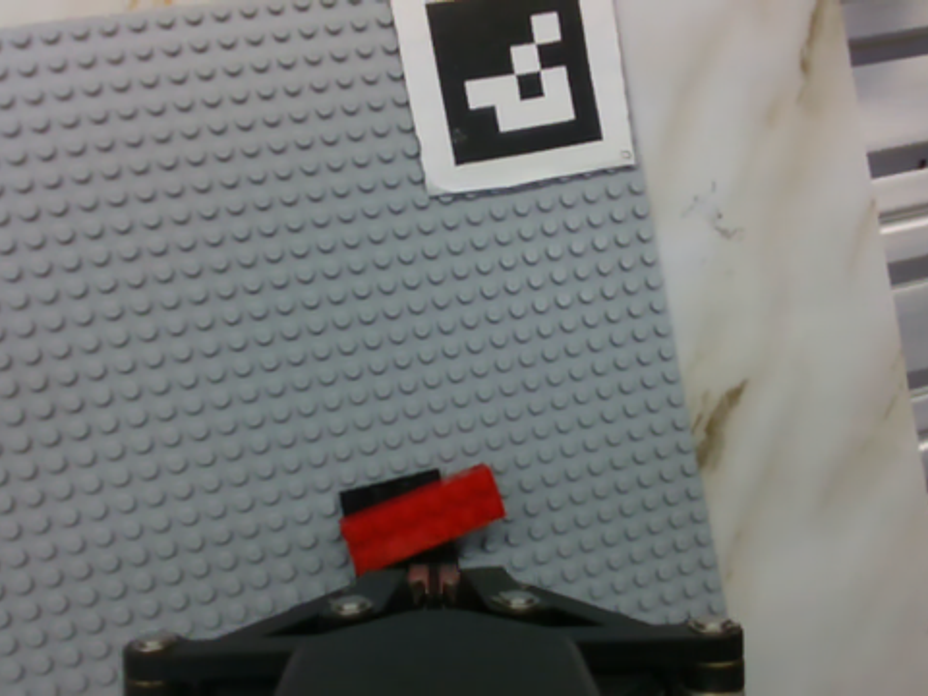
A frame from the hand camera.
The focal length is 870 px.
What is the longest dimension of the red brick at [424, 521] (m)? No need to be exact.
0.05 m end to end.
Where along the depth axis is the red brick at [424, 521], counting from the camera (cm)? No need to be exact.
I'd estimate 26 cm.
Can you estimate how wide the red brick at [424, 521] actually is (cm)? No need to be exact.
2 cm
